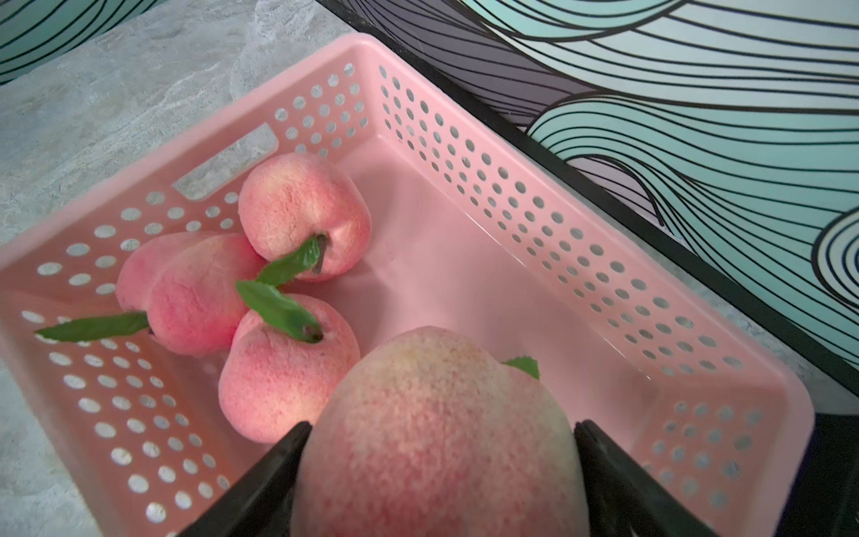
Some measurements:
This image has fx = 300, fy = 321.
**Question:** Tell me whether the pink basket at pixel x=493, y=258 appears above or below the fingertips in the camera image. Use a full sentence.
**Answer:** The pink basket at pixel x=493, y=258 appears above the fingertips in the camera image.

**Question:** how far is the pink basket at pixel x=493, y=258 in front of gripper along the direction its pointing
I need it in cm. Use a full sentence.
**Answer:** Along the gripper's pointing direction, the pink basket at pixel x=493, y=258 lies ahead of the fingertips by 16.3 centimetres.

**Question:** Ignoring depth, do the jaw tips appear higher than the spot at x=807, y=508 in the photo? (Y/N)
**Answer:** Y.

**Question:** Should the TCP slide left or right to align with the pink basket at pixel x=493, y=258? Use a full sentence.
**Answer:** The lateral correction needed for the pink basket at pixel x=493, y=258 is to the right.

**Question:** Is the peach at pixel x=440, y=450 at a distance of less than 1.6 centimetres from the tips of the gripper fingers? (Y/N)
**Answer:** N

